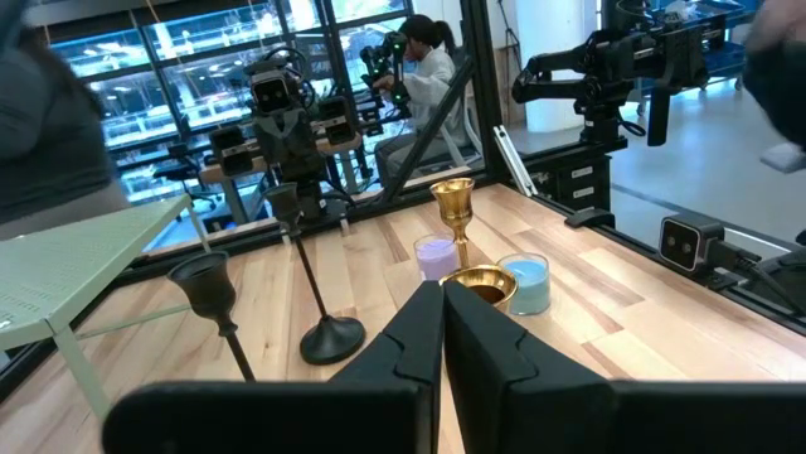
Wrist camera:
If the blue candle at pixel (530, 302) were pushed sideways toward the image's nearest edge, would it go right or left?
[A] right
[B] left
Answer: [A] right
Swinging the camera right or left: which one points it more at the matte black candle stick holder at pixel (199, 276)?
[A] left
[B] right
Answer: [A] left
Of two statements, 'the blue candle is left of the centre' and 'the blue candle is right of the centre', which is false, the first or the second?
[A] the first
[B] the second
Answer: [A] the first
